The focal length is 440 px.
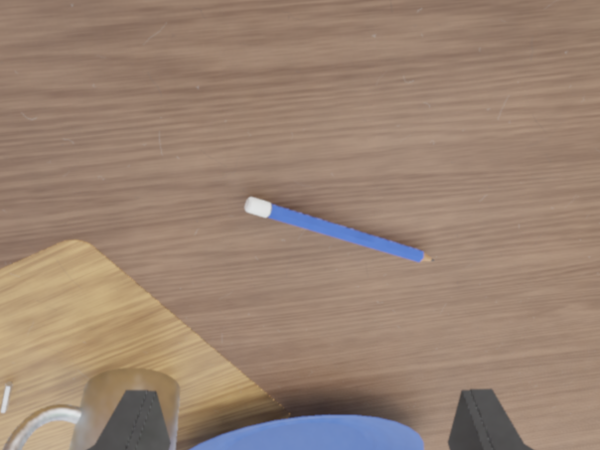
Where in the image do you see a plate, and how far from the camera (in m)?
[311, 445], 0.432 m

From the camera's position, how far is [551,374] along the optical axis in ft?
1.304

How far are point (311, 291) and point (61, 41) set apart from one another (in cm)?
18.2

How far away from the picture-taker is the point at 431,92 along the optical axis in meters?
0.189

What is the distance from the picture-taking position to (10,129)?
178 mm

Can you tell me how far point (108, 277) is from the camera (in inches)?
9.52

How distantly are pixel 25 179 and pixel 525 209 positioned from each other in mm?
254

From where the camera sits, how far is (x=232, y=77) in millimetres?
174

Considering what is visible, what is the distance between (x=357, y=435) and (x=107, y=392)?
9.81 inches

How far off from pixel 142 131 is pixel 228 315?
5.37 inches

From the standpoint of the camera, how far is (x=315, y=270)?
0.259m

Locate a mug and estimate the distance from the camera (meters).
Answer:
[98, 411], 0.283 meters

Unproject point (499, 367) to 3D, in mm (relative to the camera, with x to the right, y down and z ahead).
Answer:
(172, 123, 375)

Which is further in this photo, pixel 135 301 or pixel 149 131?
pixel 135 301

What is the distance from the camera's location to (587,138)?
21.6cm

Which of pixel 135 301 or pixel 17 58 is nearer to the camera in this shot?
pixel 17 58

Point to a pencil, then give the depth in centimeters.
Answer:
(333, 229), 22.9 centimeters

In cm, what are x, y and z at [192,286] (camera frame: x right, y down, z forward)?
(-6.3, 3.6, 25.6)

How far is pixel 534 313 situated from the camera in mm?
322

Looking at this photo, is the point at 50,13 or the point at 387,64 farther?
the point at 387,64
